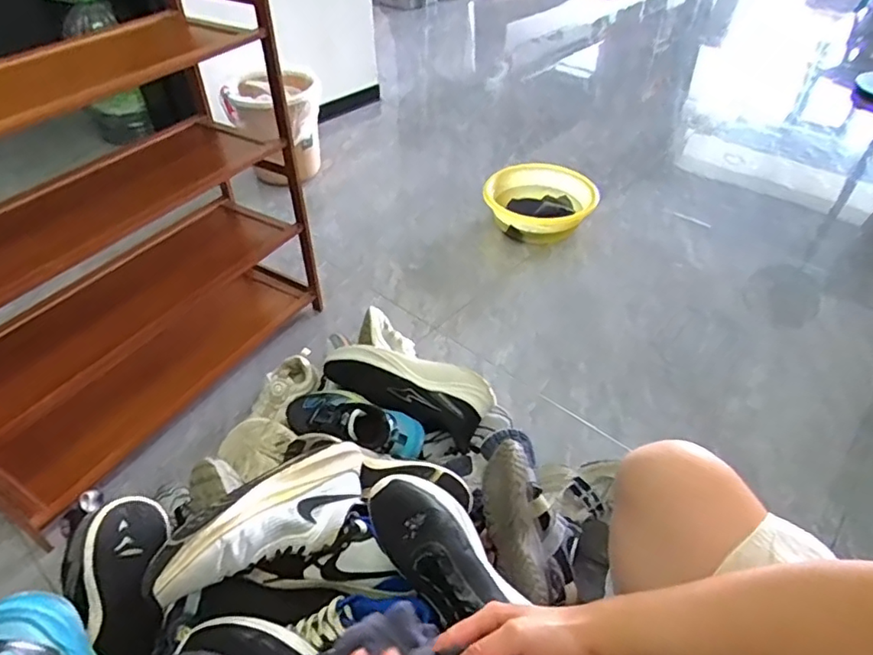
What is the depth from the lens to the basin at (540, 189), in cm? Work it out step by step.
Edge pixels: (482, 198), (599, 198)
Physical span across the view ≈ 31.7 cm
Apparent span = 599 - 482 = 117 px
Focal length ≈ 570 px
Depth = focal length × physical span / apparent span = 570 × 31.7 / 117 = 154.4 cm
